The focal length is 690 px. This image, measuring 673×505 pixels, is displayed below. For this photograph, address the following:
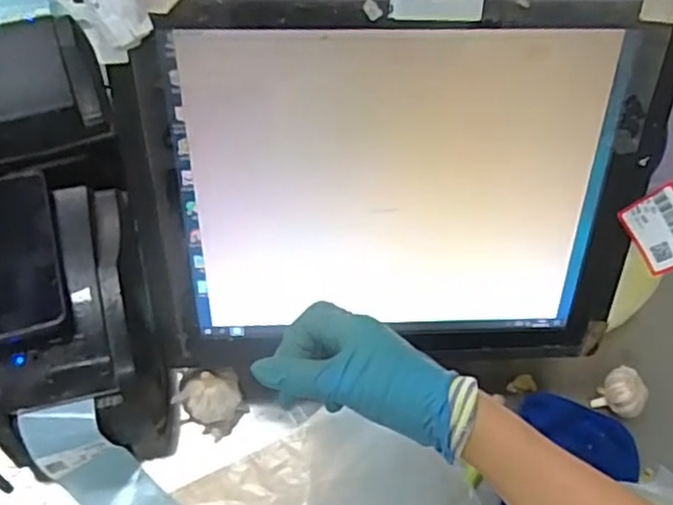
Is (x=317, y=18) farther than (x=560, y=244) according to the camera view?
No

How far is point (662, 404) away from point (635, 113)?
14.22 inches

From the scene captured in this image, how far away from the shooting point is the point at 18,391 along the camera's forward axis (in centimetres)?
57.4

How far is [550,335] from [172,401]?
14.33 inches

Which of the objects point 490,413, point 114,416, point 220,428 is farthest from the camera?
point 220,428

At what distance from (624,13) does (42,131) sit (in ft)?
1.721

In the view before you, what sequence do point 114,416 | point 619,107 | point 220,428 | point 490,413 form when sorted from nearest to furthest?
point 490,413 → point 619,107 → point 114,416 → point 220,428

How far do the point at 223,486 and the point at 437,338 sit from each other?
248 mm

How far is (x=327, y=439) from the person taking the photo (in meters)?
0.628

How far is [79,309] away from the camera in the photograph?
59.4 centimetres

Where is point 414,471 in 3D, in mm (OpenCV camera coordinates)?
(65, 180, 556)

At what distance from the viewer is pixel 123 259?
629mm

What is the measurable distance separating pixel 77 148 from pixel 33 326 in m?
0.217

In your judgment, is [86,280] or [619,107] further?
[86,280]

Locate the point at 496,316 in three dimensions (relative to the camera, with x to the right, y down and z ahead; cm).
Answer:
(15.2, 6.1, 65.0)

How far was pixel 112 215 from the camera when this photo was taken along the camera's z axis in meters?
0.659

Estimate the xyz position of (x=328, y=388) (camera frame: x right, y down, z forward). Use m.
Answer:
(-0.005, 0.085, 0.425)

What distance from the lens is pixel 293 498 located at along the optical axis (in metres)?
0.627

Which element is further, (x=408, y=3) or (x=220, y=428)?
(x=220, y=428)

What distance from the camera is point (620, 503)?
14.34 inches

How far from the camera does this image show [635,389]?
66.7 centimetres

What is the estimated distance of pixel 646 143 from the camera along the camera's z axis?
21.23 inches

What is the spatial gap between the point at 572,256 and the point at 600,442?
201mm
